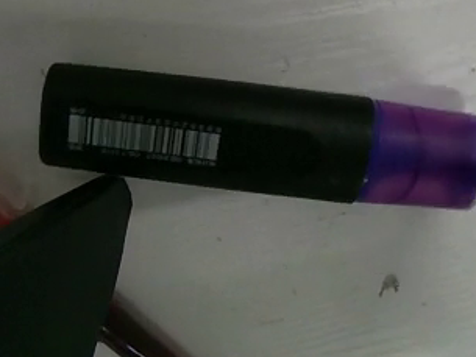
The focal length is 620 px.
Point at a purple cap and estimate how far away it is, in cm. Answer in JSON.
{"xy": [431, 153], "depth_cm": 14.6}
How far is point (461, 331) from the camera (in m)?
0.193
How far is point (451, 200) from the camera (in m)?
0.155
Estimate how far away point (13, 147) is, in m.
0.141
